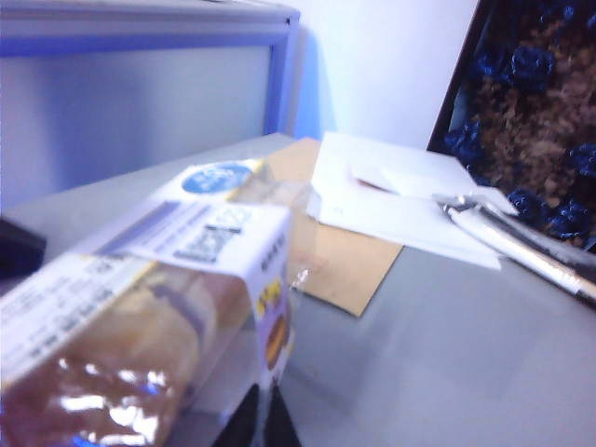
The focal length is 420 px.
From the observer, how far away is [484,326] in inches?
8.93

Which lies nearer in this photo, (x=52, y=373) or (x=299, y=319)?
(x=52, y=373)

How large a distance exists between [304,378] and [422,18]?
22.45 inches

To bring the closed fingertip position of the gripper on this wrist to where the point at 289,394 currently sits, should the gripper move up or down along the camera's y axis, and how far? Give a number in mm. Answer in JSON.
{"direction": "down", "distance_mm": 32}

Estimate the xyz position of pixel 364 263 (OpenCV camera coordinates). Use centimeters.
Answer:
(3.7, 2.5, 25.9)

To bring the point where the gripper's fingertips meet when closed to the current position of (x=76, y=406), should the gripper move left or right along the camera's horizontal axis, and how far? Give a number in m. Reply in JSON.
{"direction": "left", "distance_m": 0.039}

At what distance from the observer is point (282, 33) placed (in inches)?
24.98

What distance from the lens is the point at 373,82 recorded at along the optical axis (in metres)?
0.664

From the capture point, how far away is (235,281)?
118mm

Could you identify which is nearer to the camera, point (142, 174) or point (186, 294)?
point (186, 294)

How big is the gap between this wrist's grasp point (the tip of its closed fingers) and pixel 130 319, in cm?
3.7

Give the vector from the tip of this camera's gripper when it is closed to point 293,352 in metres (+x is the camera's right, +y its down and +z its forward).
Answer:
(0.005, 0.021, 0.094)

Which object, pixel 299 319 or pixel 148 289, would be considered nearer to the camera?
pixel 148 289

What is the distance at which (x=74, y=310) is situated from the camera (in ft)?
0.353

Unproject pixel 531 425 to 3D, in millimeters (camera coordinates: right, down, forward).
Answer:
(95, 84, 177)

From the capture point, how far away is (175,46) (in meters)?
0.485

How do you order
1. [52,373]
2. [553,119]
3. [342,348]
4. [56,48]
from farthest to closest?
[553,119]
[56,48]
[342,348]
[52,373]

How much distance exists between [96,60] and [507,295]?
16.53 inches

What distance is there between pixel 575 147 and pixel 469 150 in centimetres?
10.4

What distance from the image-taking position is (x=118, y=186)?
29.4 centimetres

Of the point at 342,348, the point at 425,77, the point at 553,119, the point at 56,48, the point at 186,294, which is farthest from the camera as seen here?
the point at 425,77

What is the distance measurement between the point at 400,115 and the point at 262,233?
1.879 feet

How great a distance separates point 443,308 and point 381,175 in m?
0.172

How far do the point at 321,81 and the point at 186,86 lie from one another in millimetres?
260

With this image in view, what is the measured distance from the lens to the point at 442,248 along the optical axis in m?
0.289

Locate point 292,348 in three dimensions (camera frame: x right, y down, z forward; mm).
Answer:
(-5, 57, 191)

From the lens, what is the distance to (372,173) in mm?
379
